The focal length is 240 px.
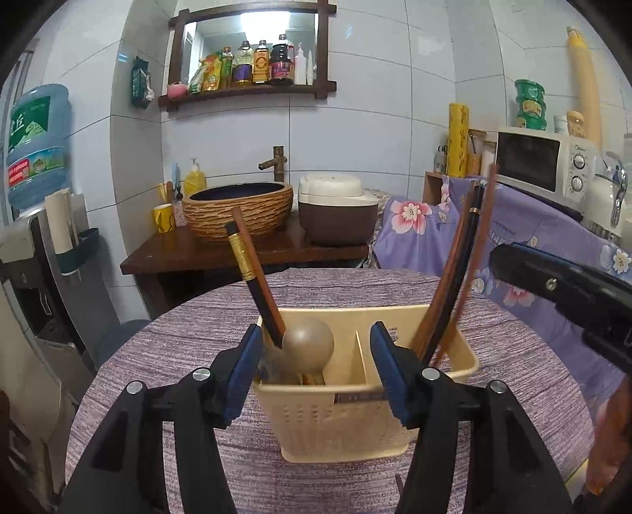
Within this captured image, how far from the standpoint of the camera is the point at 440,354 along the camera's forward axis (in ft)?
0.511

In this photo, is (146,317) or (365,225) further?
(146,317)

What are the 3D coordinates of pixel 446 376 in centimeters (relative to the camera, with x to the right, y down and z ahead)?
(4.8, 4.1, 7.4)

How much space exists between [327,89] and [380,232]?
656mm

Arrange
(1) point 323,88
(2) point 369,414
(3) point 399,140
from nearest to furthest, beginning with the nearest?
1. (2) point 369,414
2. (1) point 323,88
3. (3) point 399,140

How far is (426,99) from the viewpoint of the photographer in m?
0.921

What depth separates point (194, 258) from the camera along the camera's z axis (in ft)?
2.035

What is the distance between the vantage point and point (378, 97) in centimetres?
90.2

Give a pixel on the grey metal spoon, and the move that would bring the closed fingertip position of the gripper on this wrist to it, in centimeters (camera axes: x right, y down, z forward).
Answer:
(308,344), offset (-0.5, 1.9, 2.9)

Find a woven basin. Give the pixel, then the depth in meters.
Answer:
(212, 218), 0.622 meters

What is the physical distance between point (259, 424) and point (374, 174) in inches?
43.09

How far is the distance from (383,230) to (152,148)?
0.961 m

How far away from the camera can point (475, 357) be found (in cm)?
12.2

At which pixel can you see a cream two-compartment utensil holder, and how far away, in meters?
[344,411], 0.126 meters

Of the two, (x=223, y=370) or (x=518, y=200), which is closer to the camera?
(x=223, y=370)

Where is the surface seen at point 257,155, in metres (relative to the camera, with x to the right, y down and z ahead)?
(-0.254, -0.473, 0.944)

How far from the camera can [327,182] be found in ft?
1.959

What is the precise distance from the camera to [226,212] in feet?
2.016

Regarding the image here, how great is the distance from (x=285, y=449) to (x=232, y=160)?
103.5 cm

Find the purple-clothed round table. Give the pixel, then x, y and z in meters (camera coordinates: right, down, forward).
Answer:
(178, 340), at (-0.222, 0.120, 0.330)

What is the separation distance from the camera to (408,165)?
3.514 feet
